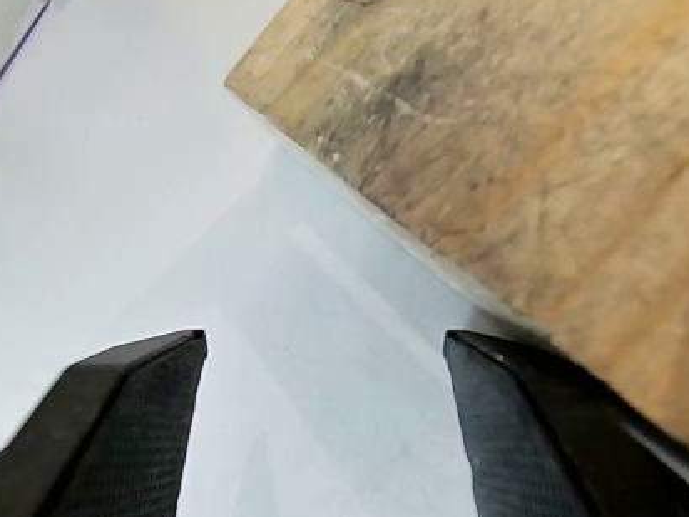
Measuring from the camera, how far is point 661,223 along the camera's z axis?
73mm

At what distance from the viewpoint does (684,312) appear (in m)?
0.067

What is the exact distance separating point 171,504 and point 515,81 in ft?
0.321

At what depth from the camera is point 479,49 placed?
0.360 ft

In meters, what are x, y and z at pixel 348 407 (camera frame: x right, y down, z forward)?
(0.001, 0.036, 0.119)

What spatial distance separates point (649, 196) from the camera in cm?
7.6

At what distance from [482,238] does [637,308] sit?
0.085 feet

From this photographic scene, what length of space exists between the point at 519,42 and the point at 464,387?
0.067 m

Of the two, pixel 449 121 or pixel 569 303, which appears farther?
pixel 449 121

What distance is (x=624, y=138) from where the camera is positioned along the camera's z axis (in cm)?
8.2

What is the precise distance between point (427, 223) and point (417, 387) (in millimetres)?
40

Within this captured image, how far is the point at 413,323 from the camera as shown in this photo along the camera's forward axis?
12.3 cm

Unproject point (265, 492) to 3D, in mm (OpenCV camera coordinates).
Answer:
(-20, 58, 119)

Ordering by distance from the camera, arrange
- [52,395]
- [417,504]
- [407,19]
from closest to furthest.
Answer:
[52,395], [417,504], [407,19]

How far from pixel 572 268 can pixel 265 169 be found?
0.131 m

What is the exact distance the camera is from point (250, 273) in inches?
6.41

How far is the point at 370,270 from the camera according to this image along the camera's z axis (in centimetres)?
13.9

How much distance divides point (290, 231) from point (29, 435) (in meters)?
0.112

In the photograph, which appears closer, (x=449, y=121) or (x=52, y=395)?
(x=52, y=395)

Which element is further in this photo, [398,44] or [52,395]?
[398,44]

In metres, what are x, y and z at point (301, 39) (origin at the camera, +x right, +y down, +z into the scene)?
(-0.013, -0.065, 0.159)

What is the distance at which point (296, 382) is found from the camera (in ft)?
0.429

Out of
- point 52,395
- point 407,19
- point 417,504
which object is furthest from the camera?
point 407,19
